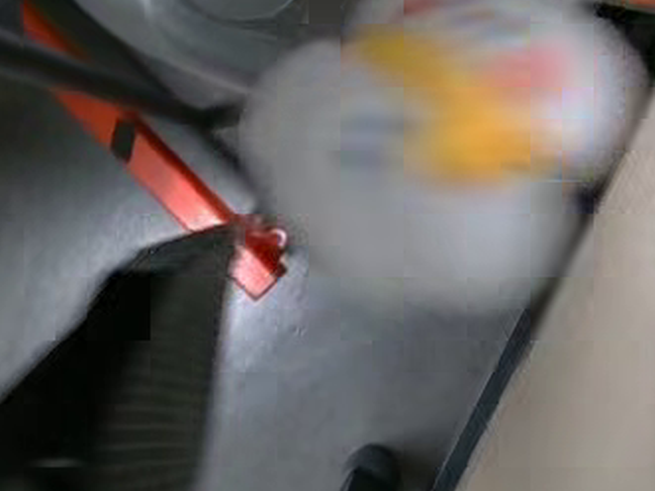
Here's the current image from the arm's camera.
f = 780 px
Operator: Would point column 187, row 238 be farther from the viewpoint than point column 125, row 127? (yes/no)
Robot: No.
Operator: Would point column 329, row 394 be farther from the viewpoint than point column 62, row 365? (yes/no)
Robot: Yes.
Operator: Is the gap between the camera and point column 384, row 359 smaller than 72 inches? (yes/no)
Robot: Yes.
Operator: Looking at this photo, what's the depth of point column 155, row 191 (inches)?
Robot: 32.2
